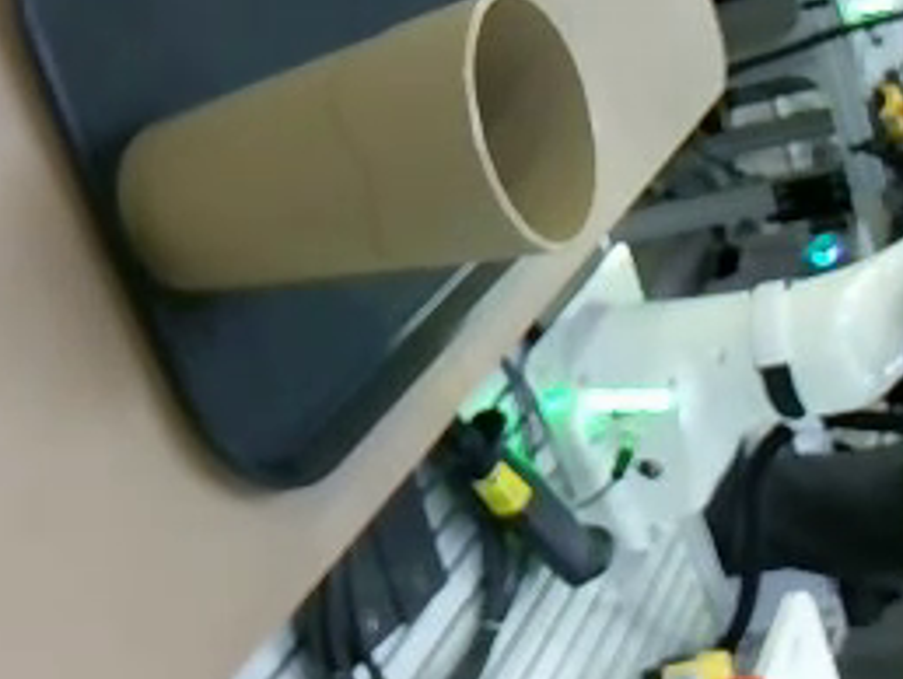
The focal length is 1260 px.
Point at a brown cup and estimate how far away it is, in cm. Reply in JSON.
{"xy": [365, 166], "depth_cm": 37.0}
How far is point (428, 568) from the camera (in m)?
0.816
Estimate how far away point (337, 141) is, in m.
0.372
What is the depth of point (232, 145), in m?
0.395
